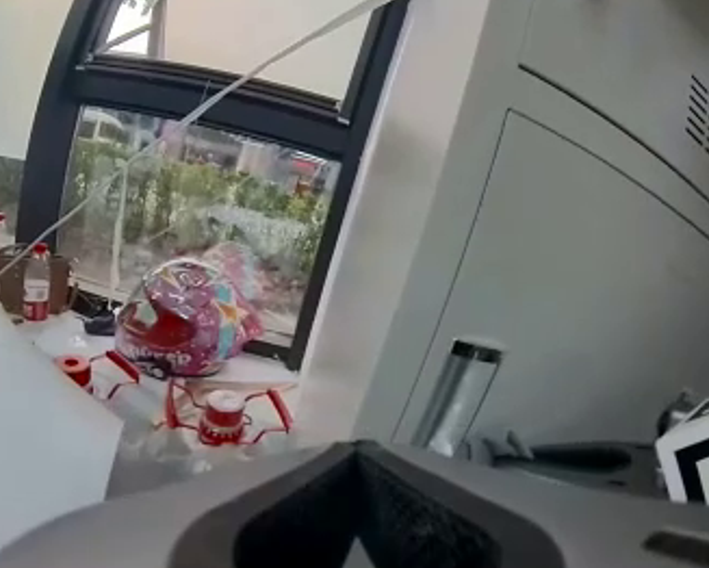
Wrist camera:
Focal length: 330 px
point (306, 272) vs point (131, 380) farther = point (306, 272)
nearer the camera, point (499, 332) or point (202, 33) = point (499, 332)
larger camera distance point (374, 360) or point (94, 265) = point (94, 265)
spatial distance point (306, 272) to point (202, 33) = 84 cm
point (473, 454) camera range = 21 cm
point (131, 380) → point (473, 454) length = 57 cm
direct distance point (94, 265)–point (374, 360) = 117 cm
